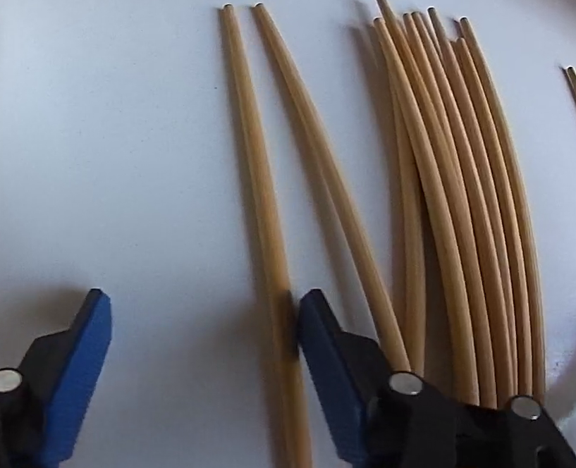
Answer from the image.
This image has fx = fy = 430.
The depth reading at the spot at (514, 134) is 17.3 centimetres.
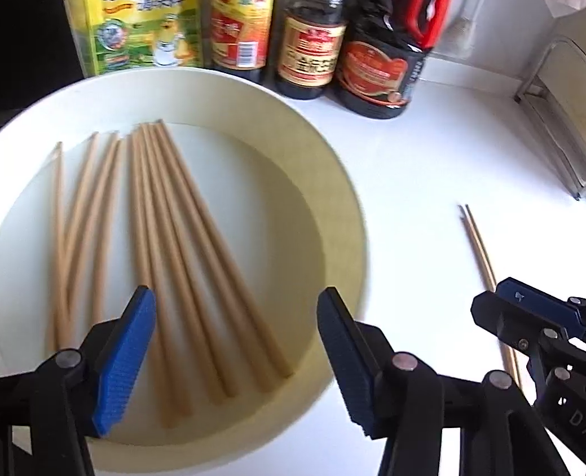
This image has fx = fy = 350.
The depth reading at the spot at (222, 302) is 22.3 centimetres.
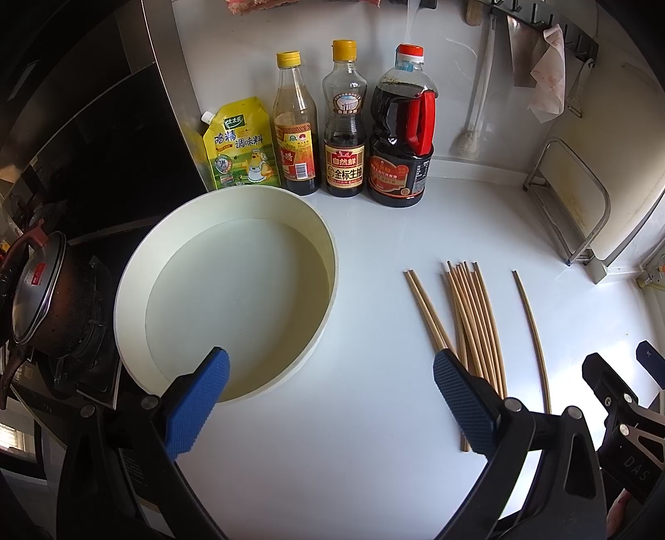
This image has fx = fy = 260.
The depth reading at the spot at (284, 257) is 32.6 centimetres.
